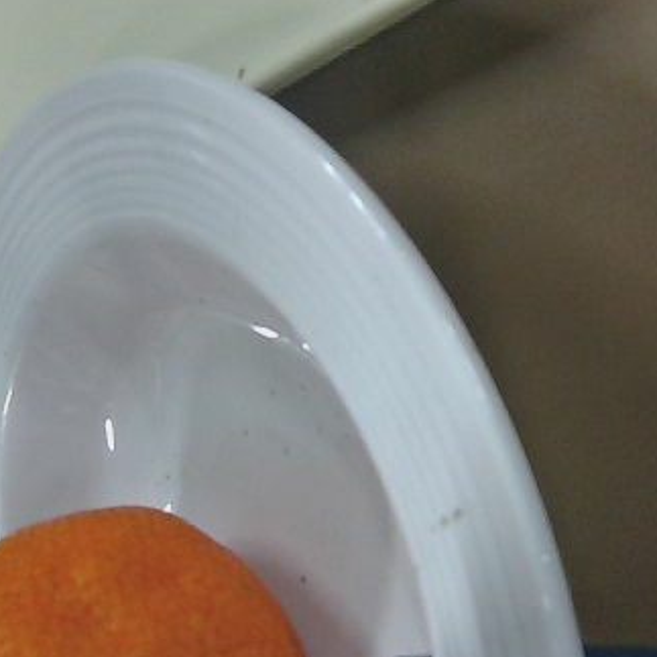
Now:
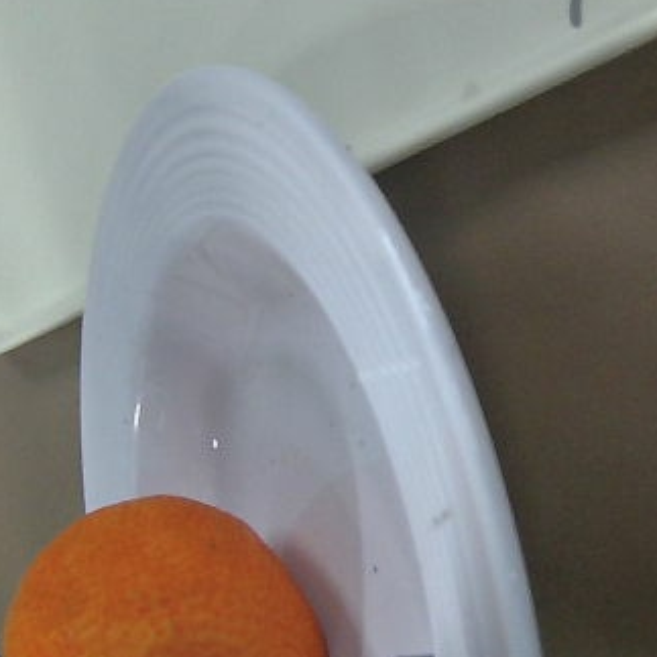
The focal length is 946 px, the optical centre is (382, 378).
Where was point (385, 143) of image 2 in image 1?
[280, 61]
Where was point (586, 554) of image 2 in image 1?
hidden
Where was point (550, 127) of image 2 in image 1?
[457, 35]
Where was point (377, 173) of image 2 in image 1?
[274, 98]
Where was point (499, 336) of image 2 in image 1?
hidden
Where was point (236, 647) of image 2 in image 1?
[114, 629]
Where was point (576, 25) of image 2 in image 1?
out of view
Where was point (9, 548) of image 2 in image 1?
out of view
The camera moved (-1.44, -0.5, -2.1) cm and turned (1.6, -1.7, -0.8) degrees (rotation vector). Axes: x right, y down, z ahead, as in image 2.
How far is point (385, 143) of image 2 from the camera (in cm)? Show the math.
In image 1: (280, 61)
Lens distortion: small
Corrected for the turn = (280, 61) rotated by (-1.6, 1.7, 0.8) degrees = (313, 90)
Parallax in x = 313 - 385 = -72 px
Pixels from centre = 313 - 382 = -69 px
Depth = (focal length * move right - pixels from centre * move ahead) / parallax = (946 * (-1.44) - (-69) * (-2.1)) / (-72) = (-1362.24 - 144.9) / (-72) = -1507.14 / (-72) = 20.9 cm
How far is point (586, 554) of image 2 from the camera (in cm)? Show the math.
In image 1: hidden, so can't triangulate
Estimated depth ≈ 19.3 cm
